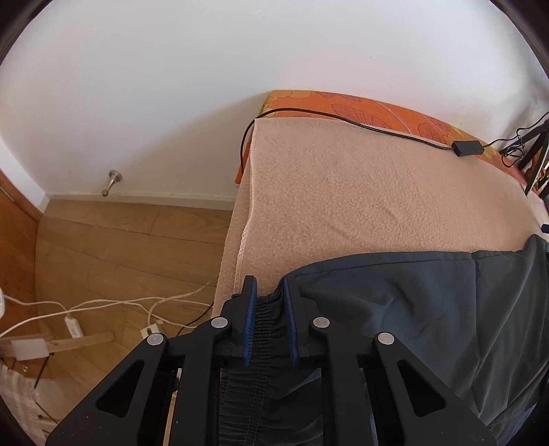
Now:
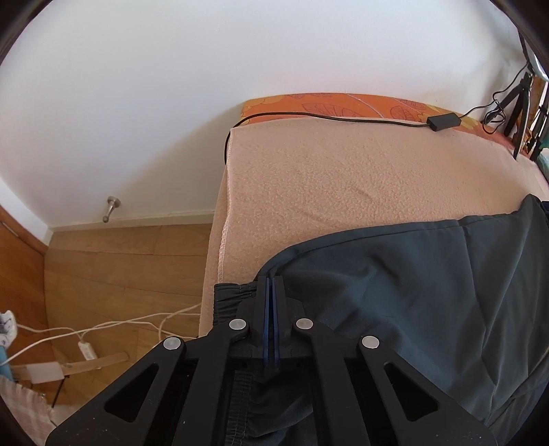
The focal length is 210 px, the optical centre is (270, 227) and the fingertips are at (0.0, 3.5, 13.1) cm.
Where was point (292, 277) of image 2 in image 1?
[314, 297]
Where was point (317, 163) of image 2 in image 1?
[346, 172]
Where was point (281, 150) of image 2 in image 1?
[309, 152]
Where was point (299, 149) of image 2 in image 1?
[328, 155]
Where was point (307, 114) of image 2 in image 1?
[336, 116]
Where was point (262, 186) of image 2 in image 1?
[287, 189]
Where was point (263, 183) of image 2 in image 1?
[289, 186]
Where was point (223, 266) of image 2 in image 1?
[240, 274]
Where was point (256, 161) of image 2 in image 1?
[282, 161]
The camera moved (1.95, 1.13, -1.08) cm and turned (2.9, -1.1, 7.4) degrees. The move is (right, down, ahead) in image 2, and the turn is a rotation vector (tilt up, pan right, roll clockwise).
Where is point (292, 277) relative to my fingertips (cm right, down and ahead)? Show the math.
In image 1: (314, 297)
Lens distortion: small
Without the rotation = (314, 297) rotated by (-2.9, 1.1, -7.4) degrees = (329, 303)
Parallax in x = 329 − 292 = 37 px
Pixels from centre = 329 − 270 = 59 px
Depth = (focal length × move right − pixels from centre × move ahead) ÷ parallax = (210 × 1.95 − 59 × (-1.08)) ÷ 37 = (409.5 − (-63.72)) ÷ 37 = 473.22 ÷ 37 = 12.8 cm
Right of the camera = (x − centre x) × depth ÷ focal length = (292 − 270) × 12.8 ÷ 210 = 1.3 cm
Down from the camera = (y − centre y) × depth ÷ focal length = (277 − 227) × 12.8 ÷ 210 = 3.0 cm
From the fingertips = (right, down, depth) − fingertips = (1.3, 3.0, 12.8) − (0.0, 3.5, 13.1) = (1.3, -0.5, -0.3) cm
Would closing now pinch that exact spot? yes
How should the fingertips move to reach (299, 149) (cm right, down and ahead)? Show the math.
In image 1: (328, 155)
Lens distortion: too large to triangulate
Estimated depth ≈ 18.8 cm
Right of the camera ≈ 2.7 cm
Down from the camera ≈ -7.4 cm
From the fingertips = (right, down, depth) − fingertips = (2.7, -7.4, 18.8) − (0.0, 3.5, 13.1) = (2.7, -10.9, 5.7) cm
Would closing now pinch that exact spot? no
